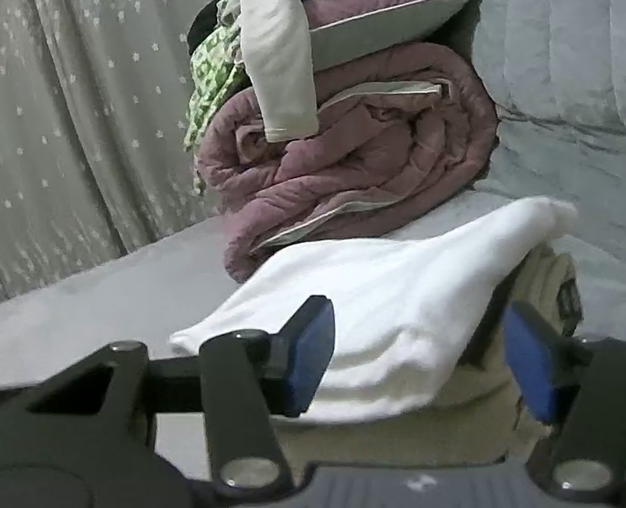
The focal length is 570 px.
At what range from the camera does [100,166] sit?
242.8 cm

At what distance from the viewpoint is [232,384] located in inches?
3.26

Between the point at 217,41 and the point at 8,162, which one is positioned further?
the point at 8,162

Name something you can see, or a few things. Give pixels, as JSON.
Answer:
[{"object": "white garment", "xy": [406, 293]}]

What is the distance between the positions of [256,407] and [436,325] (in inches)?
4.85

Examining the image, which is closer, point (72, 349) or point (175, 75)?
point (72, 349)

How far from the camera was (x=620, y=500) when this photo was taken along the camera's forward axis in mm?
51

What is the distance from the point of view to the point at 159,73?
2.381 m

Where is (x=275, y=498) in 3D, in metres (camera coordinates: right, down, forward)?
(-0.005, 0.027, 0.060)

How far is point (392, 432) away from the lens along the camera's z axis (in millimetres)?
217

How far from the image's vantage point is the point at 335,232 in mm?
933

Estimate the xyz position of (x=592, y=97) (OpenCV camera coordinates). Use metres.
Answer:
(0.310, -0.171, 0.560)

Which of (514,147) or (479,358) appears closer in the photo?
(479,358)

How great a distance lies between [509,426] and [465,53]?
804 millimetres

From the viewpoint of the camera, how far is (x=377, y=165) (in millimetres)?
930

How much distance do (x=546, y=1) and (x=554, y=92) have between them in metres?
0.124

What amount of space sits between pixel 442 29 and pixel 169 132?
5.837 ft

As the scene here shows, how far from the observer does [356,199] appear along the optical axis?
0.923 metres
